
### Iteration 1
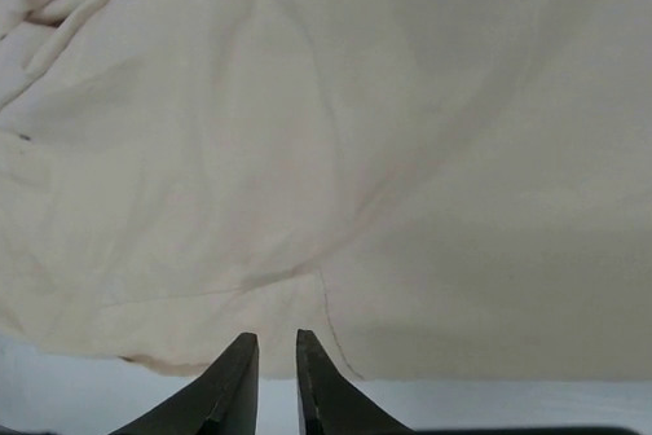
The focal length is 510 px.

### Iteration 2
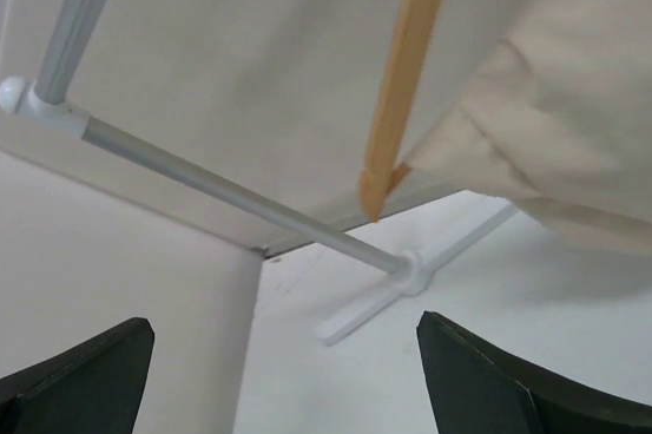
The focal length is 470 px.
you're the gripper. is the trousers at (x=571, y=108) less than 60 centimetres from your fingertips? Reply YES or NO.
YES.
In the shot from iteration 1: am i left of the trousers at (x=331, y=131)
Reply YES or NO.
YES.
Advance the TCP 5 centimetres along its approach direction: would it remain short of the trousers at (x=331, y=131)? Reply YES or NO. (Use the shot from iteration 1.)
YES.
